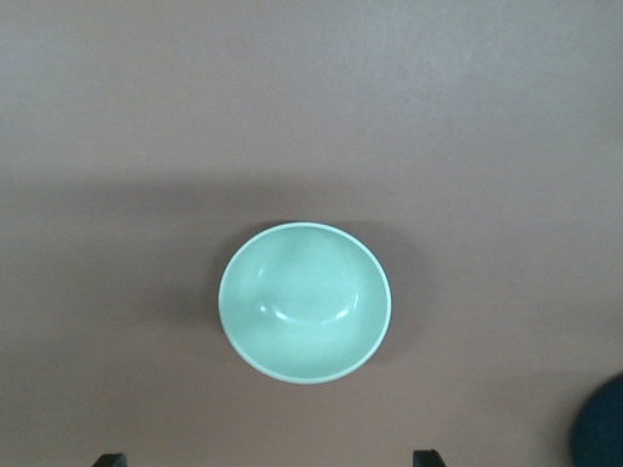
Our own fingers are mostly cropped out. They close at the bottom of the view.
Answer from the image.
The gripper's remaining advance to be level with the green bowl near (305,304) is 263 millimetres.
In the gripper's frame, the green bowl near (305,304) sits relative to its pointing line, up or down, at 10 millimetres up.
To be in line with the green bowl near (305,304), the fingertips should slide 14 millimetres to the right.
